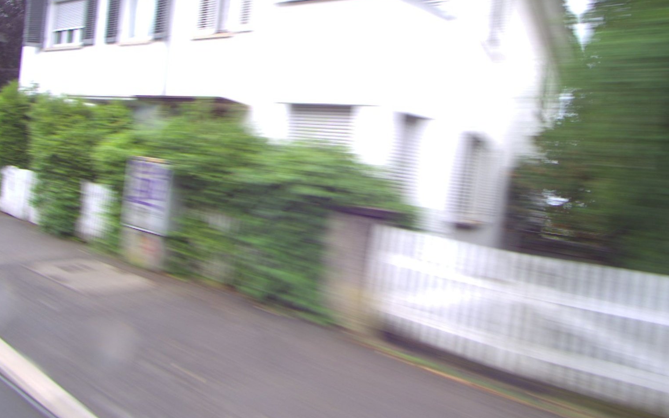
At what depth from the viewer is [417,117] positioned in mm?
6664

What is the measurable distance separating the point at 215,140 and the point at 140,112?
5.90 metres

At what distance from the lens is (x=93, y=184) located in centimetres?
771

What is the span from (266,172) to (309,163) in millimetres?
583

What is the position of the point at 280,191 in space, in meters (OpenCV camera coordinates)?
(-0.60, -0.19, 4.97)

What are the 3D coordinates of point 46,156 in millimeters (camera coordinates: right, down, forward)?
(-4991, -891, 7878)

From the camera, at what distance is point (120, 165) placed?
6.60 m

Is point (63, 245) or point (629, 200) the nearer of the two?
point (629, 200)

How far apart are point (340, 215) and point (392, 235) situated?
0.63 metres

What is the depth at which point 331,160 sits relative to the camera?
4.97 m

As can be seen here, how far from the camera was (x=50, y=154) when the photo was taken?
791 cm

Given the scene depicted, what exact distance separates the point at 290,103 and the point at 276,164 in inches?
95.8

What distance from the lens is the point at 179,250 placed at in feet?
19.7

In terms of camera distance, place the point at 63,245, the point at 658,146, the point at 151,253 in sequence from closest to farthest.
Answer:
1. the point at 658,146
2. the point at 151,253
3. the point at 63,245

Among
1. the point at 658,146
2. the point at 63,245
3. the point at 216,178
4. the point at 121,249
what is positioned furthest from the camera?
the point at 63,245

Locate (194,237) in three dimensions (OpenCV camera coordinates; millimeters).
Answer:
(-1819, 355, 5801)

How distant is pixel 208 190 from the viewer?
5704mm

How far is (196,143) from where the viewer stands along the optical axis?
5827mm

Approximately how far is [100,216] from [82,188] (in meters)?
1.19

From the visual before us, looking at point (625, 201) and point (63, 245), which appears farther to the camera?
point (63, 245)

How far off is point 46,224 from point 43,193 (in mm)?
861

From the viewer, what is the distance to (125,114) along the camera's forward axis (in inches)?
366
